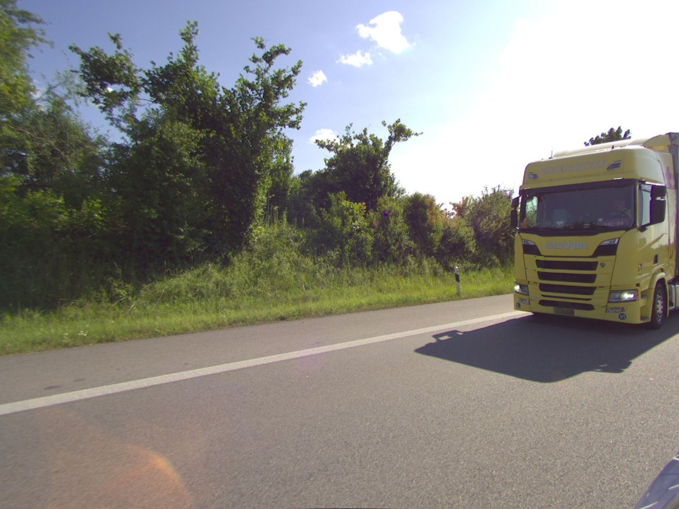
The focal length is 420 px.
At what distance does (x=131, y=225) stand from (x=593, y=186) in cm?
1110

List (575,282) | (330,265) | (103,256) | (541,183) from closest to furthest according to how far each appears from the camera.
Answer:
1. (575,282)
2. (541,183)
3. (103,256)
4. (330,265)

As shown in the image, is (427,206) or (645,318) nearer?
(645,318)

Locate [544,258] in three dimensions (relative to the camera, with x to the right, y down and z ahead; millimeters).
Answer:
(4333, 90, 8831)

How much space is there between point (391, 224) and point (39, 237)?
1182 centimetres

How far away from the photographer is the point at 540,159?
9.29m

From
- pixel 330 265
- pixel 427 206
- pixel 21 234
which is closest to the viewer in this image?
pixel 21 234

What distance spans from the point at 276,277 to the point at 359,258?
3982 millimetres

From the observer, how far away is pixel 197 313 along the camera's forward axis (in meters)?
10.4

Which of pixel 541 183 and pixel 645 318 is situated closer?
pixel 645 318

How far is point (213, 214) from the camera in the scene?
562 inches

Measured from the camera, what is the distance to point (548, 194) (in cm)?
992

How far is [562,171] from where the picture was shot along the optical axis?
8630 millimetres

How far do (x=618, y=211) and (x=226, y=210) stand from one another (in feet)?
34.9

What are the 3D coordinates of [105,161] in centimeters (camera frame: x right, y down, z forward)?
(-608, -233, 1105)

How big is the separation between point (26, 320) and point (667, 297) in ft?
41.8

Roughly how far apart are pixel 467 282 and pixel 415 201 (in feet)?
15.1

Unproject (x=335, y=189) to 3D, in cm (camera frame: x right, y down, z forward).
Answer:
(-17, -307, 2062)

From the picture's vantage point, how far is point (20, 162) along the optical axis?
42.6 feet

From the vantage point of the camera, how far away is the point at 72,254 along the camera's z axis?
10.8 m

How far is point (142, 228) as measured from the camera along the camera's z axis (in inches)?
433

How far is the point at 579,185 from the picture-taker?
27.5ft
